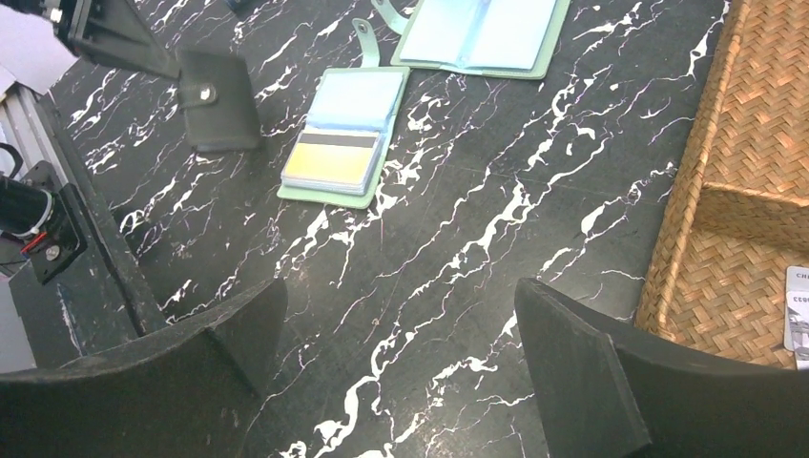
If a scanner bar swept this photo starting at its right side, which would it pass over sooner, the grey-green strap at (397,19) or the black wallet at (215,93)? The grey-green strap.
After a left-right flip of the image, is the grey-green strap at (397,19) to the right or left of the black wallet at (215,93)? Left.
